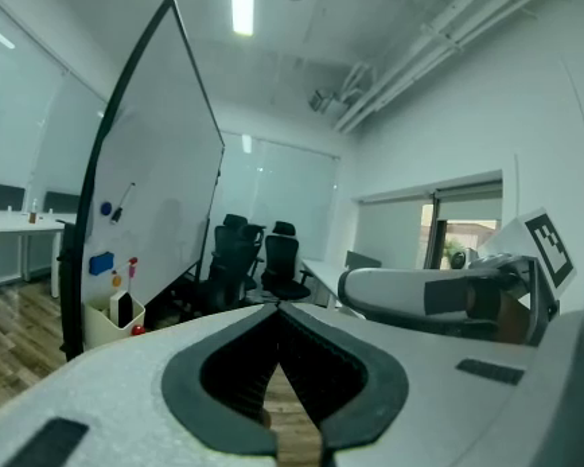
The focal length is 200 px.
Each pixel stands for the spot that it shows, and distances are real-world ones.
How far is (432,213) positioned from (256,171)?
2198 mm

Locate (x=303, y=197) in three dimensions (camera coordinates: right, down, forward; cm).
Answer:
(17.0, -52.0, 290.1)

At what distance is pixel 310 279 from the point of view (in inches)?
111.37

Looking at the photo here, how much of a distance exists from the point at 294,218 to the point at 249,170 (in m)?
0.936

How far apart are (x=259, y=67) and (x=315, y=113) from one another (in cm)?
117.3

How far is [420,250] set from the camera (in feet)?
6.235

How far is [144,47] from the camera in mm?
263

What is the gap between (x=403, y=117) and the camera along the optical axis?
2.085m

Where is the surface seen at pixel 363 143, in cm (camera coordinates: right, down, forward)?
(113.4, -135.6, 288.5)

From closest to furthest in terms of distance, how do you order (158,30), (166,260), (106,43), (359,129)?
(158,30) < (166,260) < (106,43) < (359,129)

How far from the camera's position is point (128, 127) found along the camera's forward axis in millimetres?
325

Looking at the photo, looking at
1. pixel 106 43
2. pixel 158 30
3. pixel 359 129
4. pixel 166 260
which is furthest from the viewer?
pixel 359 129

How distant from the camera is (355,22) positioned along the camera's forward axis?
1.558 m

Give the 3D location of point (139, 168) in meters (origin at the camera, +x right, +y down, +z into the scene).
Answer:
(-0.393, -0.158, 0.422)

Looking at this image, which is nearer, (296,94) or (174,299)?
(174,299)

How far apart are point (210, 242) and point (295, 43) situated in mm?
3013

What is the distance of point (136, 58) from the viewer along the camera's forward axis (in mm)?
258

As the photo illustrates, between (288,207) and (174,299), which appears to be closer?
(174,299)

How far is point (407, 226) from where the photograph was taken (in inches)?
83.31

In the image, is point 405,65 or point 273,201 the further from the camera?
point 273,201

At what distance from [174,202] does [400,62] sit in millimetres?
2087

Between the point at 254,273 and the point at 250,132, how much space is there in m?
2.006

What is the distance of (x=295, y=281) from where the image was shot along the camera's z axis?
2.726 meters
